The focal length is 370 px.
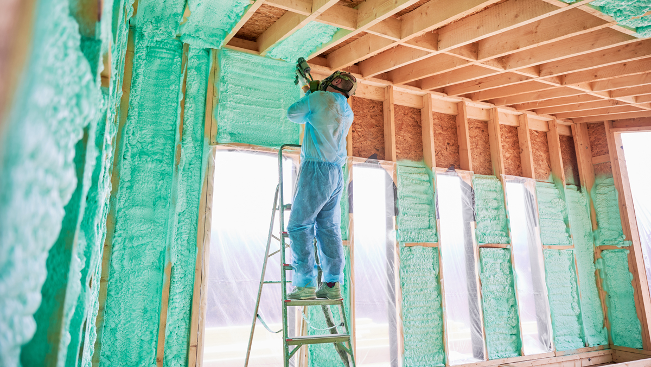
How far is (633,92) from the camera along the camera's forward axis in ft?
13.5

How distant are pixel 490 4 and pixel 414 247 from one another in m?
2.27

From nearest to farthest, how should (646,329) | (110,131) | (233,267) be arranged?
(110,131)
(233,267)
(646,329)

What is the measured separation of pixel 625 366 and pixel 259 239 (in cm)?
389

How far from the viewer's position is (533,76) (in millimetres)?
3707

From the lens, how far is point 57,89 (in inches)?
13.3

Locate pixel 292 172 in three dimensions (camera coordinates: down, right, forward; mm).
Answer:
(-101, -298, 3354)

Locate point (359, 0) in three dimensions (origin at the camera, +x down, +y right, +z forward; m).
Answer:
(-1.42, 0.27, 2.86)

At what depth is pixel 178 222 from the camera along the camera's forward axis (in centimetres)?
283

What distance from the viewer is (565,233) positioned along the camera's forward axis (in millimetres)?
4789

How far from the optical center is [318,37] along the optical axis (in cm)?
316

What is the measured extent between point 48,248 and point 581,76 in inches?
185

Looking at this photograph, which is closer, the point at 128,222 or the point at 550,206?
the point at 128,222

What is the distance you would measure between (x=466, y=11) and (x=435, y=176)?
1854 mm

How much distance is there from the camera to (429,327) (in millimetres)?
3697

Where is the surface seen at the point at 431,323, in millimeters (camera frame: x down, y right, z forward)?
(1408, 1059, 3711)

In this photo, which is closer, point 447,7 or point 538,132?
point 447,7

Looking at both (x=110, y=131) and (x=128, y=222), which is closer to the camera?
(x=110, y=131)

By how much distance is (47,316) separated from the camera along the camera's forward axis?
42 cm

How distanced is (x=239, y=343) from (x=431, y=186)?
8.15 feet

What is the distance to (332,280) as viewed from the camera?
2.40 meters

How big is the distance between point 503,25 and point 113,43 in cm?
291

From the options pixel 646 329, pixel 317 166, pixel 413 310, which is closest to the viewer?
pixel 317 166
